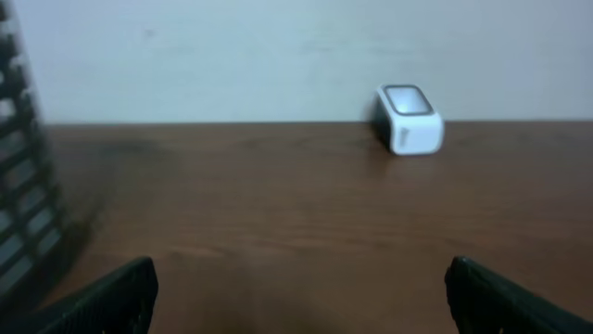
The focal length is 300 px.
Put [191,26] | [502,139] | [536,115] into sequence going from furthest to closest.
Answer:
1. [536,115]
2. [502,139]
3. [191,26]

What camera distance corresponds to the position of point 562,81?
24.79 inches

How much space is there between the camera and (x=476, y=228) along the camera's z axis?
1.169ft

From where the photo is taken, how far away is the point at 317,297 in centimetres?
27.5

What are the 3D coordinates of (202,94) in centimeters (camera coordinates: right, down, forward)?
(-18.7, -14.2, 58.1)

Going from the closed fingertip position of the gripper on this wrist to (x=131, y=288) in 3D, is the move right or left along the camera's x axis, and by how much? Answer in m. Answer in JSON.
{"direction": "left", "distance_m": 0.045}

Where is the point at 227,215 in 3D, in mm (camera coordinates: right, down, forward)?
(-88, 59, 370)

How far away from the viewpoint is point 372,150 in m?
0.521

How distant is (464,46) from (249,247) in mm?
552

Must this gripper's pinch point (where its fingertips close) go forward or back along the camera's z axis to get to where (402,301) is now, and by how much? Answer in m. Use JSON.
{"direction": "forward", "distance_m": 0.177}

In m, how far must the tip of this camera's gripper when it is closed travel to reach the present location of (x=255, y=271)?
0.219

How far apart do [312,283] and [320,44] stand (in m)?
0.429

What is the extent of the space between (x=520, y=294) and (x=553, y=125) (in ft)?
2.490

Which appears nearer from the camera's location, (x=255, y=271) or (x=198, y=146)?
(x=255, y=271)

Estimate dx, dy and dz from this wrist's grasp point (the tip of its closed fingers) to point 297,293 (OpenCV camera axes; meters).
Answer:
(0.000, 0.083, 0.183)

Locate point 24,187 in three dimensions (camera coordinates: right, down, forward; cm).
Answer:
(-20.9, 1.5, 22.6)

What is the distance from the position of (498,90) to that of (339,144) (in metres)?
0.379

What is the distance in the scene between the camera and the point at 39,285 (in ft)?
0.850

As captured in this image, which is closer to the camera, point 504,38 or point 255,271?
point 255,271

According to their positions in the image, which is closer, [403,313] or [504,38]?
[403,313]

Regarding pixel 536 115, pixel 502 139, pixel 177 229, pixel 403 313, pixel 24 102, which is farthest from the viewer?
pixel 536 115

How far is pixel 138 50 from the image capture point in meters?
0.534

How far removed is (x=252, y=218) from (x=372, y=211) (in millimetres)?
151

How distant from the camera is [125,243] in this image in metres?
0.327

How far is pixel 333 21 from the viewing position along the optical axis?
0.535m

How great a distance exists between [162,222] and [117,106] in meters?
0.349

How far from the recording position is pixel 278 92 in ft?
1.935
